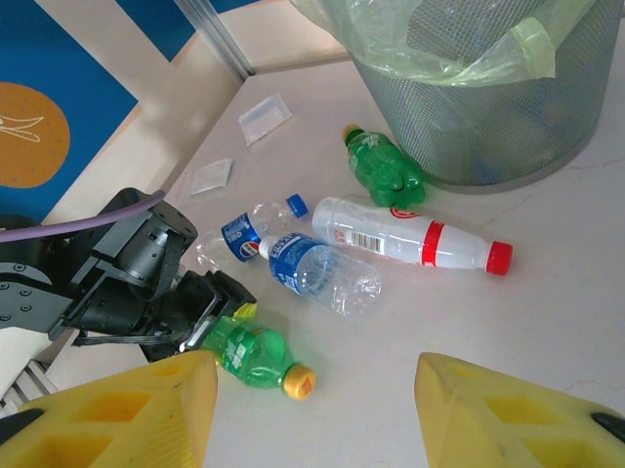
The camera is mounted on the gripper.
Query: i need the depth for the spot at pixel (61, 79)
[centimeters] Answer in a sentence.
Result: The estimated depth of the spot at pixel (61, 79) from the camera is 63.1 cm.
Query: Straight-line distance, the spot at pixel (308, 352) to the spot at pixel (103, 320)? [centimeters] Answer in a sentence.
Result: The actual distance between the spot at pixel (308, 352) and the spot at pixel (103, 320) is close to 20.5 cm.
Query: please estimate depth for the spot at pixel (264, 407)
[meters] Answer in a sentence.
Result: The estimated depth of the spot at pixel (264, 407) from the camera is 0.405 m.
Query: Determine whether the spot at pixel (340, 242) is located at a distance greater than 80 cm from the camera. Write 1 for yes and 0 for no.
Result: 0
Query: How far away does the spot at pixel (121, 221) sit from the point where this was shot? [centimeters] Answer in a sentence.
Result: Looking through the camera, the spot at pixel (121, 221) is about 28.5 cm away.
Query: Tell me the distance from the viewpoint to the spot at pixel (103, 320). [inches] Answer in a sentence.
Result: The z-distance from the camera to the spot at pixel (103, 320) is 12.2 in.
